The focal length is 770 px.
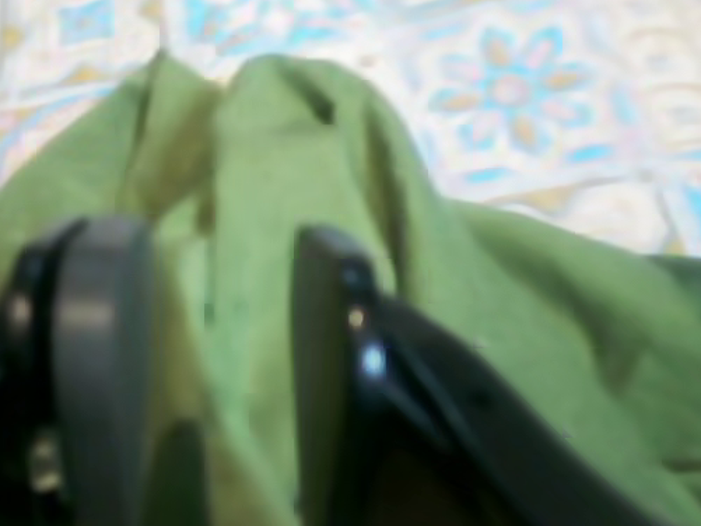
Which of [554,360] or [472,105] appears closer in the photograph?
[554,360]

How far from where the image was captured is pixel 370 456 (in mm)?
93

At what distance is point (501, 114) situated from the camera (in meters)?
0.33

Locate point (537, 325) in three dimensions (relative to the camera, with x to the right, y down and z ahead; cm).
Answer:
(5.3, 1.9, 23.8)

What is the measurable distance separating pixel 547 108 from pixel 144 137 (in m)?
0.17

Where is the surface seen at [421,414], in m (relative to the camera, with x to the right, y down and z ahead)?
(0.007, 0.016, 0.084)

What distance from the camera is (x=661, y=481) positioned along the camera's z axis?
21.3cm

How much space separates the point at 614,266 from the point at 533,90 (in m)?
0.12

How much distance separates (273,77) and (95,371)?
0.20 meters

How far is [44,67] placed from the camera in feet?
1.09

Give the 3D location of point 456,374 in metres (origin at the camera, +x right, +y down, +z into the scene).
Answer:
(0.011, 0.012, 0.086)

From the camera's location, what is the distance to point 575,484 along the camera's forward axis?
7.1 cm

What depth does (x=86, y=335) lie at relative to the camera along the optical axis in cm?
8.3

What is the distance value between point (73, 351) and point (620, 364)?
182 mm

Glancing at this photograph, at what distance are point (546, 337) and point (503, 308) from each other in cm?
1.5

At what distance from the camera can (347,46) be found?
0.35 m

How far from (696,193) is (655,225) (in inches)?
0.88

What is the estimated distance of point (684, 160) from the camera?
324 mm

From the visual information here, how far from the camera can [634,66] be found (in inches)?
13.69
